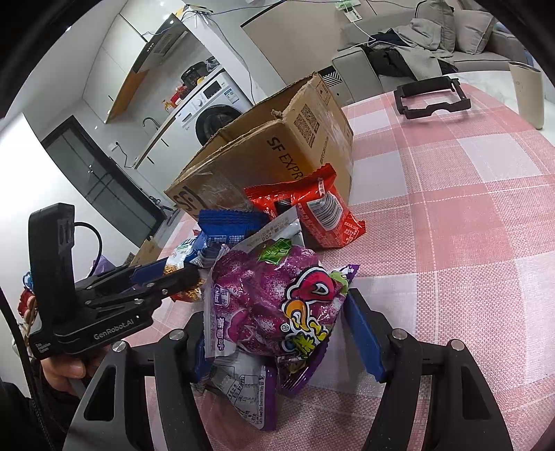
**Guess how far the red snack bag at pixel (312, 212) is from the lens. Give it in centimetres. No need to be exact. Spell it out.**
Fifteen centimetres

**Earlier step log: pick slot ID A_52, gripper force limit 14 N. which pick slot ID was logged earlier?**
The logged pick slot ID was A_52.

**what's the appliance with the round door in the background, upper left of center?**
a front-loading washing machine

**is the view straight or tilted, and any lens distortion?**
tilted, with wide-angle fisheye distortion

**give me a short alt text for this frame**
A gripper reaches toward colorful snack packets beside a cardboard box on a pink checked tablecloth.

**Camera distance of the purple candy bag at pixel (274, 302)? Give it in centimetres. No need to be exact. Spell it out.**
Nine centimetres

